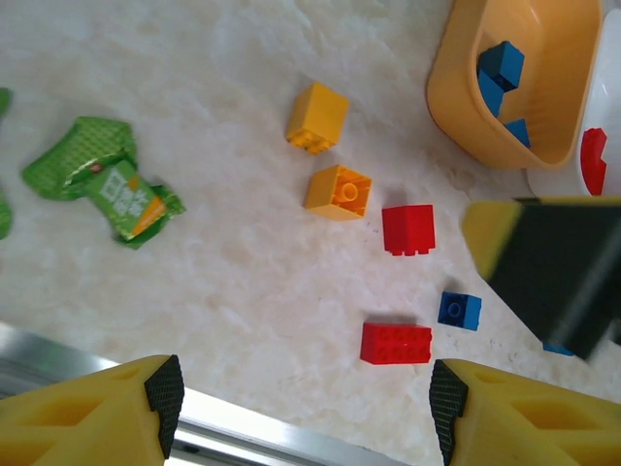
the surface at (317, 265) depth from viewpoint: 31.3 centimeters.
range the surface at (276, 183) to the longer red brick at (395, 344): 16.7 centimeters.
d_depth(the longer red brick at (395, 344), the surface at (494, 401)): 25.5 centimeters.
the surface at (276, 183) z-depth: 29.8 centimeters.
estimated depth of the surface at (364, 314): 33.3 centimeters.
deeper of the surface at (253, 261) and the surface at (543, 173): The surface at (543, 173).
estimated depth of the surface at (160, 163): 25.8 centimeters.
